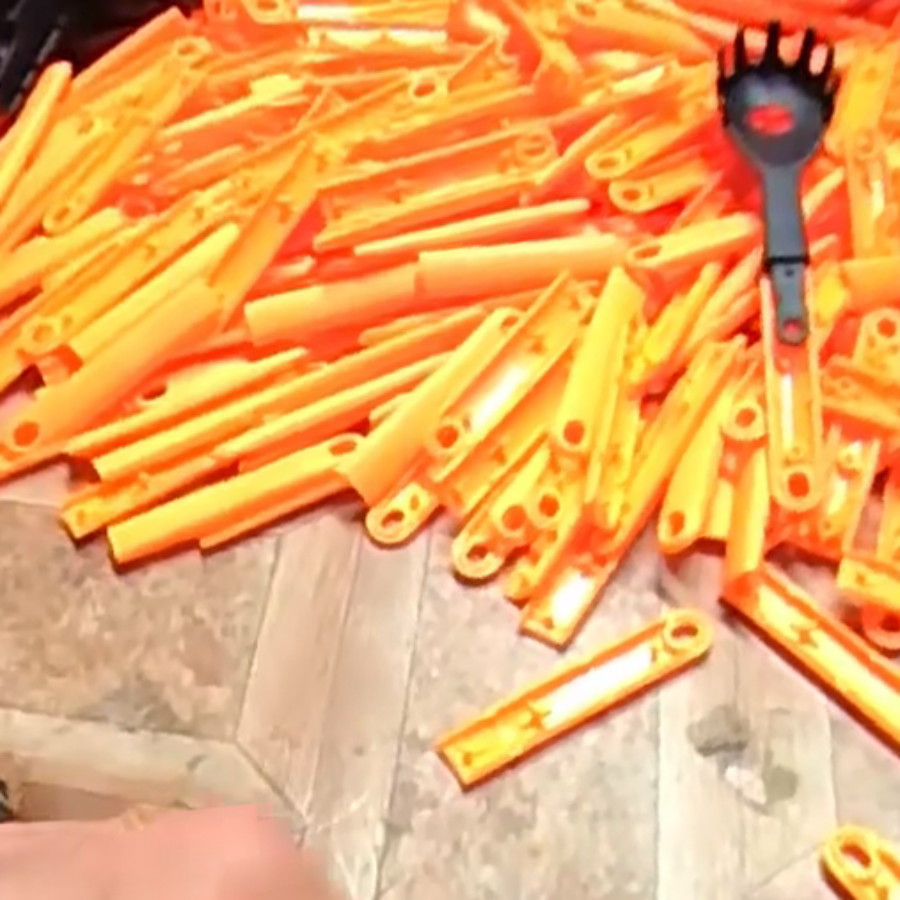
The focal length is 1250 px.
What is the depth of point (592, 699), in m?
0.32
